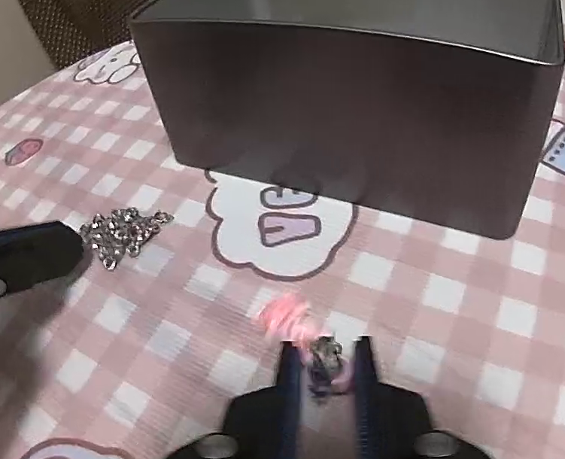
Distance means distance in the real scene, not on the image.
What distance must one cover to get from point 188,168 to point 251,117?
4.8 centimetres

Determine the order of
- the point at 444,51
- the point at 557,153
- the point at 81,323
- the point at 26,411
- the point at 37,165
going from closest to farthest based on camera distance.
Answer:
the point at 444,51
the point at 26,411
the point at 81,323
the point at 557,153
the point at 37,165

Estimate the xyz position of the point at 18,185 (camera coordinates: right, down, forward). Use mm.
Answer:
(-137, -23, 212)

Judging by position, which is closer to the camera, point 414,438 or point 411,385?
point 414,438

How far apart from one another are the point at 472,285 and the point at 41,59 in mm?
989

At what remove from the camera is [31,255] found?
140 millimetres

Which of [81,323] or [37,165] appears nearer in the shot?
[81,323]

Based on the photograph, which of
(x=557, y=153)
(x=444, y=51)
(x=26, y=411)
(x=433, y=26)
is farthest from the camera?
(x=433, y=26)

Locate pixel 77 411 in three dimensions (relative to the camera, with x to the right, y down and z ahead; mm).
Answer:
(-66, 57, 129)

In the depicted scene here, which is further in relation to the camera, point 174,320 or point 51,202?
point 51,202

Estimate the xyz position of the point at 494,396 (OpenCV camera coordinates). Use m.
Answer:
(0.059, 0.047, 0.114)

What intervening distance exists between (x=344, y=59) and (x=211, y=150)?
2.98 inches

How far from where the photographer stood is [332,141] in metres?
0.15

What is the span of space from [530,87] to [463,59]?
19mm

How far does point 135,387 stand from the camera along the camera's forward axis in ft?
0.44

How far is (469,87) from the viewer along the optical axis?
113 millimetres

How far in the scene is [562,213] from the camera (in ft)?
0.50

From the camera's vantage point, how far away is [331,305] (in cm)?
14.2

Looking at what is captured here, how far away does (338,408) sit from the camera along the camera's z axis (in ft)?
0.39

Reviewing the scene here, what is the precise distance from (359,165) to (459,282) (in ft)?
0.17

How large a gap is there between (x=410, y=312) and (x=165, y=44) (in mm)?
121

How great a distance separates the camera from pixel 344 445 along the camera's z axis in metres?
0.11

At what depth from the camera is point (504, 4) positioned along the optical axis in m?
0.17
